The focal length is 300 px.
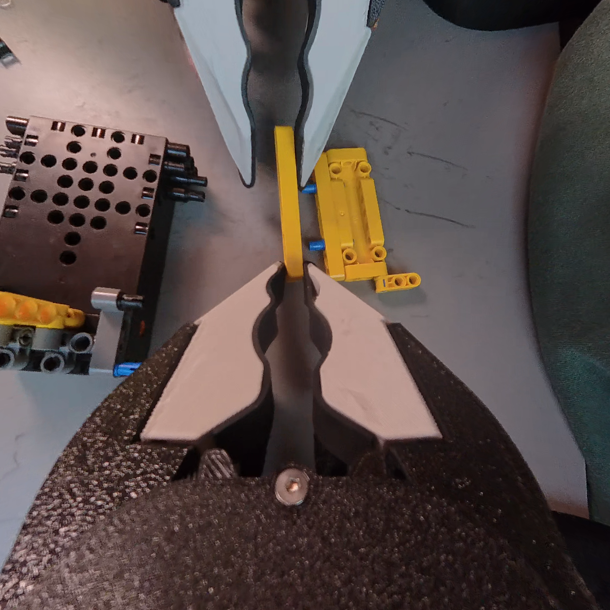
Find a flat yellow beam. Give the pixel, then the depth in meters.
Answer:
(288, 202), 0.138 meters

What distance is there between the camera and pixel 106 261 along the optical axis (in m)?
0.119

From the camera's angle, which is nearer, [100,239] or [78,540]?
[78,540]

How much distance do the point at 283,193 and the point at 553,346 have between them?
16.3cm

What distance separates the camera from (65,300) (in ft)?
0.374

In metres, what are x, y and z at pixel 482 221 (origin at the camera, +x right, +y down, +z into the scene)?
(0.105, -0.050, 0.177)

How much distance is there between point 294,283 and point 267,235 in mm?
29

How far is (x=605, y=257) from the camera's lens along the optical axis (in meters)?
0.143

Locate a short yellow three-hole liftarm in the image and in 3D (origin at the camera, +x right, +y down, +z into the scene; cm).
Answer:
(398, 282), at (5.0, -1.2, 16.0)

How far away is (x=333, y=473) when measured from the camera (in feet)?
0.467

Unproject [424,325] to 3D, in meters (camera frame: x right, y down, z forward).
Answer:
(0.064, 0.011, 0.162)

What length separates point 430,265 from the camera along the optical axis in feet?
0.550

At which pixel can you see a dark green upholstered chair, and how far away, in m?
(606, 212), 0.144 m

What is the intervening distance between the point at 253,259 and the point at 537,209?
166mm

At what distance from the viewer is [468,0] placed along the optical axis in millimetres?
184

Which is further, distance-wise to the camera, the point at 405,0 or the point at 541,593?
the point at 405,0

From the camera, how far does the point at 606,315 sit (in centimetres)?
14.1

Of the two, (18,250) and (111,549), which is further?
(18,250)

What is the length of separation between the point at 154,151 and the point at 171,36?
92 millimetres

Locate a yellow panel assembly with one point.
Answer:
(352, 212)

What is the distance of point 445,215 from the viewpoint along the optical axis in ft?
0.569
